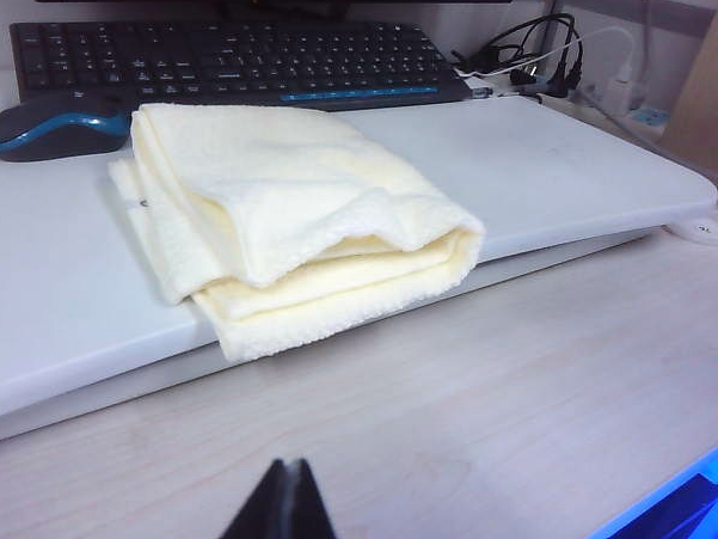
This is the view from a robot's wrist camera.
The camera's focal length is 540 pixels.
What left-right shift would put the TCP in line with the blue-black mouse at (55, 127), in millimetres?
193 millimetres left, approximately.

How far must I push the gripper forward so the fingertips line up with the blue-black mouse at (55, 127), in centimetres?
30.3 centimetres.

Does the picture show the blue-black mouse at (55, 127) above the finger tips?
Yes.

